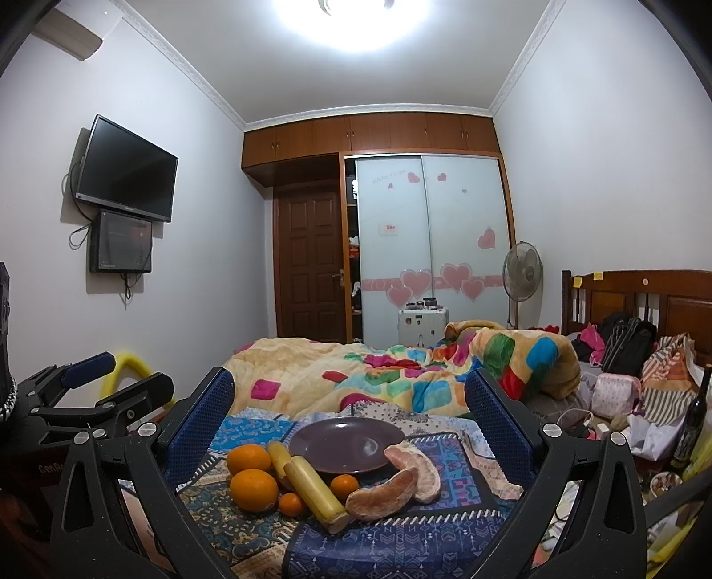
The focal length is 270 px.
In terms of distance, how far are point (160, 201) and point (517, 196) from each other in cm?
268.6

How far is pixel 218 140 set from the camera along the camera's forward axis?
1953 mm

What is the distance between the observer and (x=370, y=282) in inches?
92.94

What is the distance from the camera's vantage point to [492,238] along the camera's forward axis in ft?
7.10

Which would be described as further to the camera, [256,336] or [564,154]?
[256,336]

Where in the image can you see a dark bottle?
(692, 423)

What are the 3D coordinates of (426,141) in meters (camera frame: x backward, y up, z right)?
(-2.181, 1.420, 0.726)

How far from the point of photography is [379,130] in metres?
2.23

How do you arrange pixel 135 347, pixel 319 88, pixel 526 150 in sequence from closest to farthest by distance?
pixel 135 347, pixel 526 150, pixel 319 88

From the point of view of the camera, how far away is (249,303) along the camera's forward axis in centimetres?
267.2

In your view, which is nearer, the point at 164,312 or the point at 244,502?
the point at 244,502

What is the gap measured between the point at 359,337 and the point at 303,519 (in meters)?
2.20

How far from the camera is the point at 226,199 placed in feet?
7.24

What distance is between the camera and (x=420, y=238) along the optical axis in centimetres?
227.5

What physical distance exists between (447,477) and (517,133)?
2.48 m

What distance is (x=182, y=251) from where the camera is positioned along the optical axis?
1.62 metres

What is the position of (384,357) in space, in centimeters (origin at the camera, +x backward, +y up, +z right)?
(-122.4, -28.1, 16.6)

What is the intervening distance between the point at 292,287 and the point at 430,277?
154.1 centimetres

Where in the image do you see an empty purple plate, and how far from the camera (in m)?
[345, 443], 0.433 m
